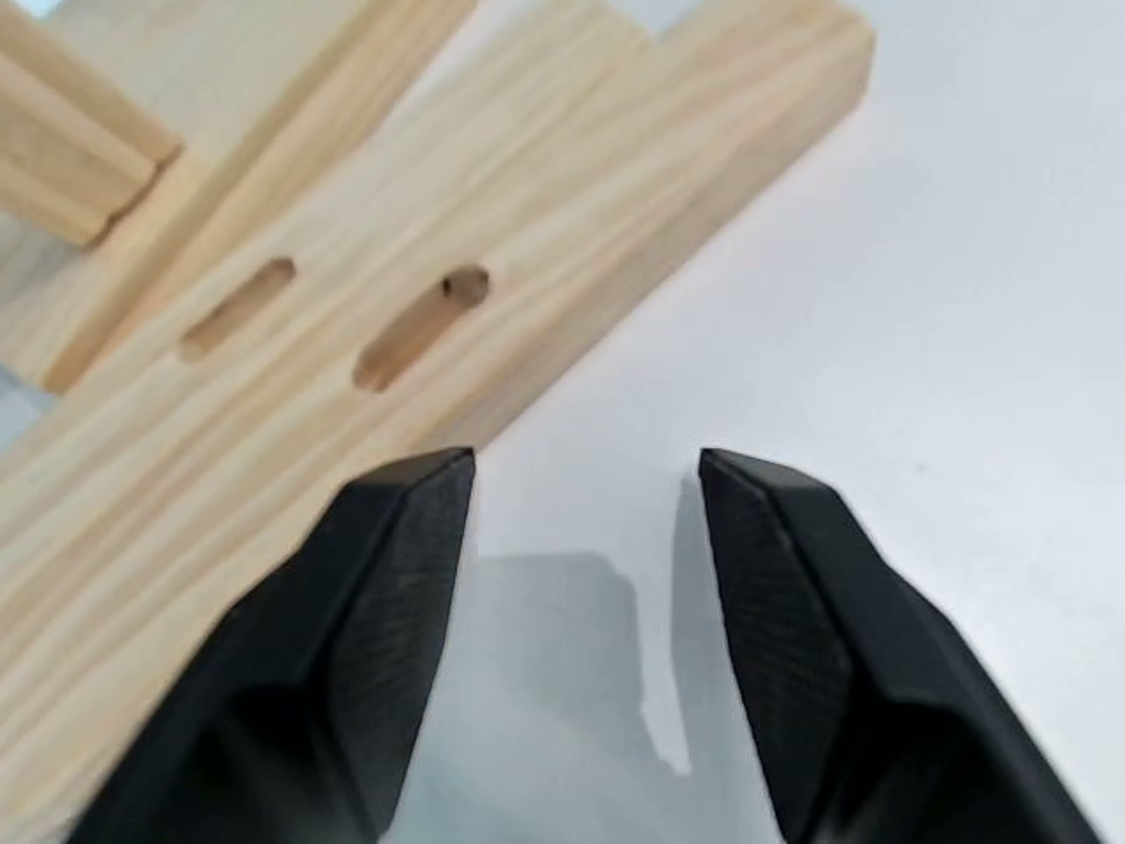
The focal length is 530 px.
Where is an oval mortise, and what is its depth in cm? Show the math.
Position in the image: (392, 352)
Endpoints: (356, 386), (484, 269)
Apparent size = sqrt((484 - 356)**2 + (386 - 269)**2) = 173 px
Real size ~ 3.5 cm
Distance from the camera = focal length * real size / apparent size = 530 * 3.5 / 173 = 10.7 cm
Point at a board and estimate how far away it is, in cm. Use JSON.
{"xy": [399, 315], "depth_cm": 10.7}
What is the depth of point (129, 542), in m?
0.105
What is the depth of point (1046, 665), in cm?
8.1
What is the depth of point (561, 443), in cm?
11.2
